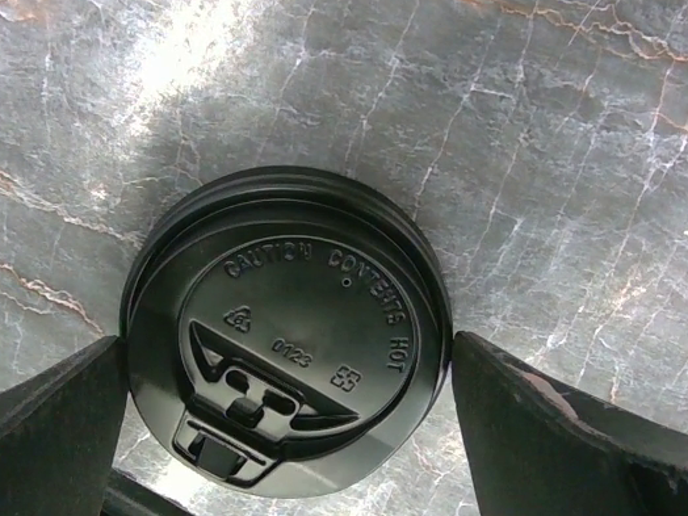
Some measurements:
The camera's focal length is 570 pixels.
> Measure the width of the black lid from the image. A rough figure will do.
~8 cm
